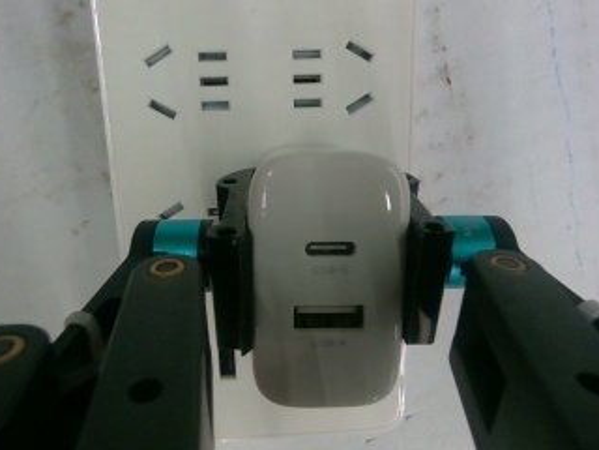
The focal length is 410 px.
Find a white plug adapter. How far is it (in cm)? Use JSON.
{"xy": [328, 197], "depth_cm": 8.8}
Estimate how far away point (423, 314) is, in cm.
9.0
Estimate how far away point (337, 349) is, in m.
0.094
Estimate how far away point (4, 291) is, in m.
0.149
